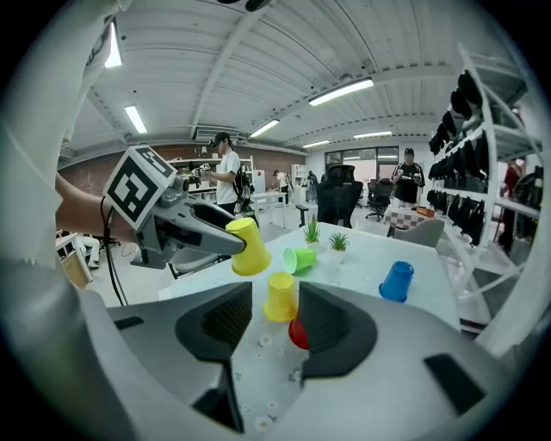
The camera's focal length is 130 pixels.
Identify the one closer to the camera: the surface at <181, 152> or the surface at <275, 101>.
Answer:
the surface at <275, 101>
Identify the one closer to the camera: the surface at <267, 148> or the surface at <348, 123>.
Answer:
the surface at <348, 123>
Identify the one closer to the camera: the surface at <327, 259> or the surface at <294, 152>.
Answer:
the surface at <327, 259>
